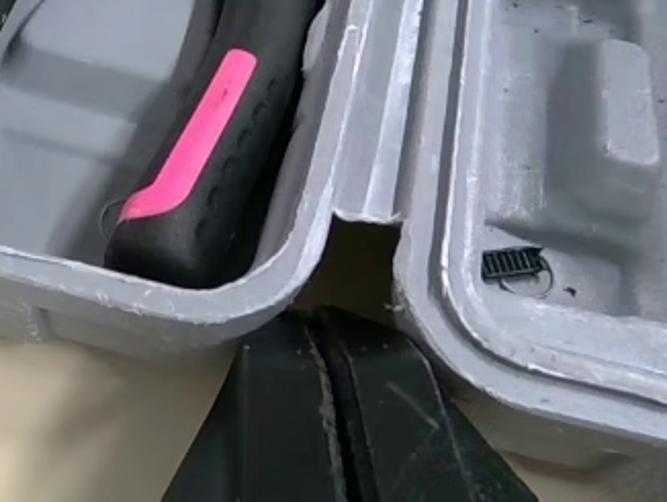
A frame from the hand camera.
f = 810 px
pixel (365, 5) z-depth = 9.5 centimeters
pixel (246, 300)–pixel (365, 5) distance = 4.2 centimeters
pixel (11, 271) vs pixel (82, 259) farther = Pixel (82, 259)
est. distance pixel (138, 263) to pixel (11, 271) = 1.3 centimeters
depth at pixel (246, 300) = 7.2 centimeters
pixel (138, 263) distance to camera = 7.7 centimeters
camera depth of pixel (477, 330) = 7.4 centimeters
